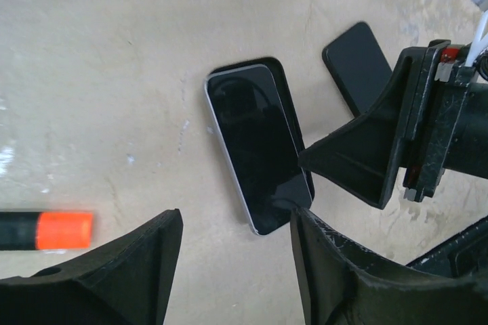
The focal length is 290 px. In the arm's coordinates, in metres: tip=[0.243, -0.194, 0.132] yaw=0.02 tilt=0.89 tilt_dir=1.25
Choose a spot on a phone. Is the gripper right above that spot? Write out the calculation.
Phone: at (259, 145)
Going straight down, the gripper lands at: (192, 192)
Gap right in the image: about 0.060 m
Gap up in the image: about 0.042 m
Image right, in the arm's axes = (cos(yaw), sin(yaw)) = (cos(0.02), sin(0.02)) = (1.000, 0.020)
Image up, in the arm's axes = (-sin(yaw), cos(yaw)) = (-0.020, 1.000)
Move = gap right * image right + gap up * image up = 0.060 * (1.000, 0.020) + 0.042 * (-0.020, 1.000) = (0.059, 0.043) m
Target = tip + move = (0.243, -0.194) + (0.059, 0.043) = (0.302, -0.151) m
Length of the move = sqrt(0.059^2 + 0.043^2) = 0.073 m
Lined up (within 0.02 m)? 0.073 >= 0.02, so no
